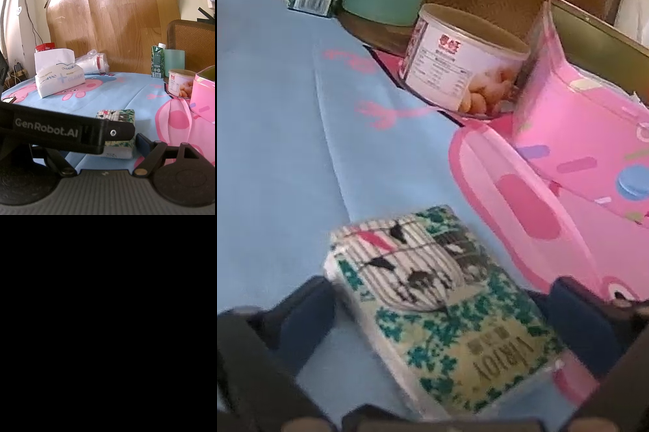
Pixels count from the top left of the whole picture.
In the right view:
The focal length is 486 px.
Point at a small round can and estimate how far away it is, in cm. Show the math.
Position in the image: (470, 72)
Edges: (410, 37), (510, 89)
Size in pixels = √((510 - 410)² + (89 - 37)²) = 113 px
True size ≈ 7.7 cm
Distance from the camera = focal length · true size / size in pixels = 486 · 7.7 / 113 = 33.1 cm
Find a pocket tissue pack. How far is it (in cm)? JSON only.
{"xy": [438, 313], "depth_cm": 14.1}
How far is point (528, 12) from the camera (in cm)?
55.6
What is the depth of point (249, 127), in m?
0.218
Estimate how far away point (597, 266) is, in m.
0.237
